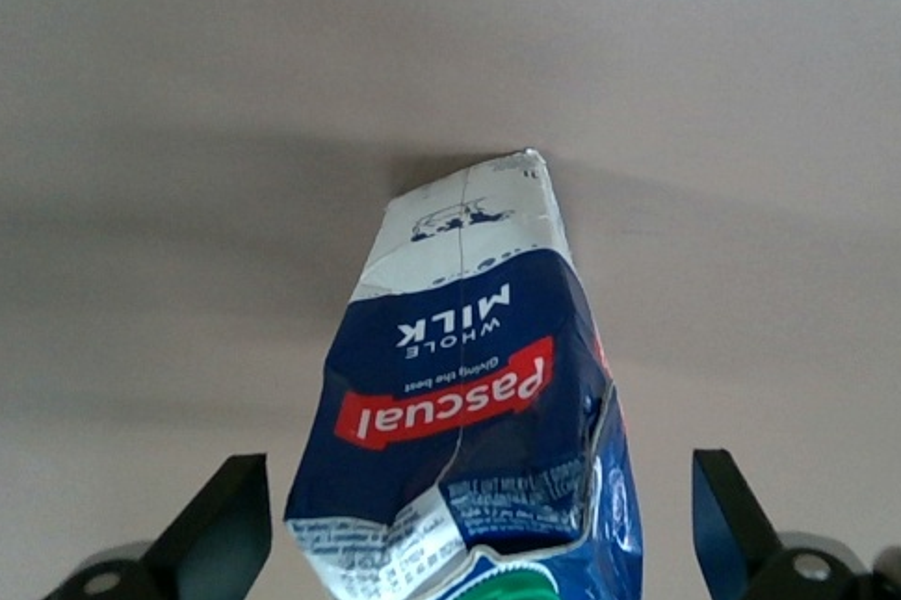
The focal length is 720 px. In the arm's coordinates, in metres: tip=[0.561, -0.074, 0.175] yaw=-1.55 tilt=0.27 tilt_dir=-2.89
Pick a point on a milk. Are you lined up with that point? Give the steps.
Milk: at (469, 396)
Where the gripper would land: (481, 463)
Gap right in the picture ≈ -0.003 m
Gap up in the picture ≈ 0.017 m
Picture right, in the arm's axes = (cos(yaw), sin(yaw)) = (cos(-1.55), sin(-1.55)) = (0.021, -1.000)
Picture up, in the arm's axes = (-sin(yaw), cos(yaw)) = (1.000, 0.021)
Move = gap right * picture right + gap up * picture up = -0.003 * (0.021, -1.000) + 0.017 * (1.000, 0.021) = (0.017, 0.003) m
Goal = tip + move = (0.561, -0.074) + (0.017, 0.003) = (0.578, -0.071) m
Distance to move = sqrt(0.017^2 + 0.003^2) = 0.017 m
Lined up (within 0.02 m)? 0.017 < 0.02, so yes
